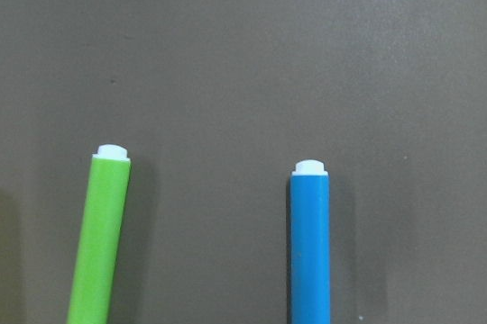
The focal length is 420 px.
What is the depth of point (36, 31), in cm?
19.1
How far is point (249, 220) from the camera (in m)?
0.180
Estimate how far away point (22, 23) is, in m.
0.191
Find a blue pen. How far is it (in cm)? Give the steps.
Pixel: (309, 179)
Endpoints: (291, 259), (328, 259)
Size in the image = 328 - 291 = 37 px
True size ≈ 1.5 cm
Depth = focal length · true size / size in the image = 420 · 1.5 / 37 = 17.0 cm
